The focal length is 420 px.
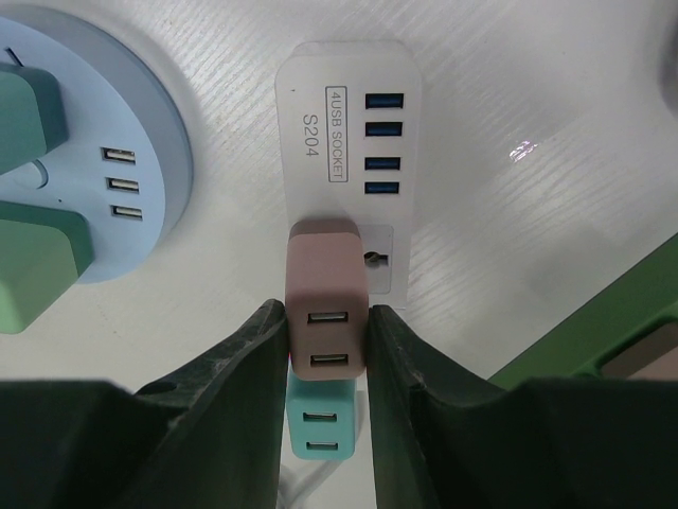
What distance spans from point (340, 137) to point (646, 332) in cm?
16.0

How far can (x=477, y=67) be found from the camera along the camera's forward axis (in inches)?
6.11

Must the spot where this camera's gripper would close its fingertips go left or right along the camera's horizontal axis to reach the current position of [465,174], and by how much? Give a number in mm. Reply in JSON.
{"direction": "right", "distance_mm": 58}

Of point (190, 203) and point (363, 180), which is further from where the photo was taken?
point (190, 203)

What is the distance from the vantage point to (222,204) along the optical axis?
0.194 m

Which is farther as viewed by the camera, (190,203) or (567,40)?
(190,203)

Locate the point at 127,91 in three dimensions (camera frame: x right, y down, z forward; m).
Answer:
(-0.074, -0.056, 0.146)

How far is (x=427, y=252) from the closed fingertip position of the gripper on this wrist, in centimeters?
7.3

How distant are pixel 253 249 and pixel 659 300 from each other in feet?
0.610

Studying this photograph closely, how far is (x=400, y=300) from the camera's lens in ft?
0.593

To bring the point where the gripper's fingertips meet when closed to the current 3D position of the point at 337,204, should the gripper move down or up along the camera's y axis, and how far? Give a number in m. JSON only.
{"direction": "up", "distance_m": 0.036}

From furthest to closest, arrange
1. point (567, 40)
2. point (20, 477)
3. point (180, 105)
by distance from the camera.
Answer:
1. point (180, 105)
2. point (567, 40)
3. point (20, 477)

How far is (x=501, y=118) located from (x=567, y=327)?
119 mm

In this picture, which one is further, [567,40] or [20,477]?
[567,40]

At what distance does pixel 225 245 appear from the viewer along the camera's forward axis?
8.15 inches

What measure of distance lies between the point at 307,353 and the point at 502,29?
0.133 meters

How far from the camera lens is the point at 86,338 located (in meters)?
0.251

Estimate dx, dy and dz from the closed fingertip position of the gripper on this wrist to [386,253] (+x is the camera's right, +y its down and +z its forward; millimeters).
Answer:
(23, -18, 18)

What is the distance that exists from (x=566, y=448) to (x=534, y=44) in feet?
0.522

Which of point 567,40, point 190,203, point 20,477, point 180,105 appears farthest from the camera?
point 190,203

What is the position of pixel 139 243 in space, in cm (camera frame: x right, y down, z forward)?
(-8.3, -0.3, 17.4)

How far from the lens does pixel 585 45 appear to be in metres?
0.149

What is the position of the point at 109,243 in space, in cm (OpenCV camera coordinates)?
(-9.6, -0.3, 17.5)

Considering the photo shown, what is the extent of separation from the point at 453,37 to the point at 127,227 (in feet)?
0.481

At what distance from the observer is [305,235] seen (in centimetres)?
14.5

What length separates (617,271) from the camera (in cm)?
20.2

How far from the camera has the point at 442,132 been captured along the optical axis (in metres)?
0.169
